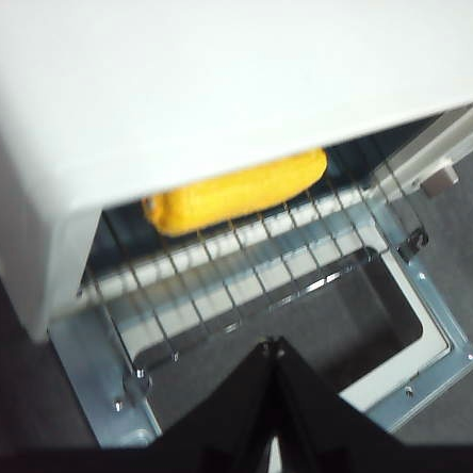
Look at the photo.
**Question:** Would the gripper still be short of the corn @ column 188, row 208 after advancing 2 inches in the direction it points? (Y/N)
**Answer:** Y

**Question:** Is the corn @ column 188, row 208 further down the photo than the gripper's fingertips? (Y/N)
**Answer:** N.

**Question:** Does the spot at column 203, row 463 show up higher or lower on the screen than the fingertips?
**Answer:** The spot at column 203, row 463 is lower in the image.

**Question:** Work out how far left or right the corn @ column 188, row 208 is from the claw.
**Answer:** For the corn @ column 188, row 208: 4.6 centimeters left.

